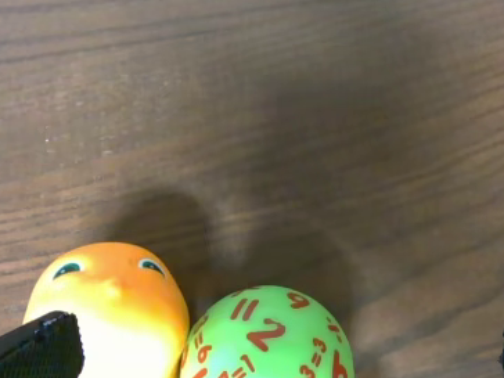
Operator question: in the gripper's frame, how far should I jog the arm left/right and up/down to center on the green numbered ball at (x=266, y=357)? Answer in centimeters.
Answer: Left by 0.7 centimeters, then down by 4.0 centimeters.
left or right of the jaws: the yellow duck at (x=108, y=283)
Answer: Left.
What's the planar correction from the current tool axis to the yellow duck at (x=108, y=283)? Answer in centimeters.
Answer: Left by 6.3 centimeters, then down by 2.3 centimeters.
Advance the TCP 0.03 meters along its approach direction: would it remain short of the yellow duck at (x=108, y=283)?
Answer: Yes.
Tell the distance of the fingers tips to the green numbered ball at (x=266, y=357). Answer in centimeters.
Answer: 5.6 centimeters.
